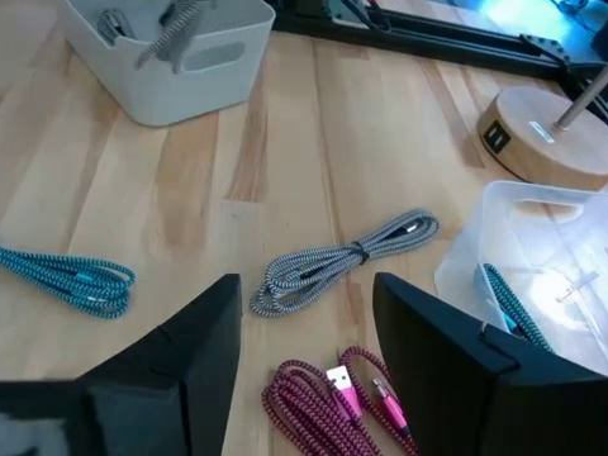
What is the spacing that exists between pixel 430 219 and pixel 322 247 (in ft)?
0.34

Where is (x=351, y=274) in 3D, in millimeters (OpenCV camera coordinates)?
(34, 33, 301)

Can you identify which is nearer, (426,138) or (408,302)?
(408,302)

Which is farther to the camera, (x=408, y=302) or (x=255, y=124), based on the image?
(x=255, y=124)

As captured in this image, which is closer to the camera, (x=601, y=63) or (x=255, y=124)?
(x=255, y=124)

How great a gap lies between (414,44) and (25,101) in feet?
1.44

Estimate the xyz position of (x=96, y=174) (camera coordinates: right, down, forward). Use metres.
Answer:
(-0.156, -0.040, 0.301)

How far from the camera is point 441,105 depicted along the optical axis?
47.3 cm

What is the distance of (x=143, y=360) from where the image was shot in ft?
0.20

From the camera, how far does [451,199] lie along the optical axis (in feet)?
1.24

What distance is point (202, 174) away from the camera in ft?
1.07

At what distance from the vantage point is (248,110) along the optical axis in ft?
1.28

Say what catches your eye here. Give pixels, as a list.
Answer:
- grey cable (343,265)

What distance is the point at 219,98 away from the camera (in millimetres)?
366

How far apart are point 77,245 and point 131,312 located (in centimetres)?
6.2

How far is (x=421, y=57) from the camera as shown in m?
0.53

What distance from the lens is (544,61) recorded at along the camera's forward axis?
56.6cm

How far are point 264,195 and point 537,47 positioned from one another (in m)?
0.49
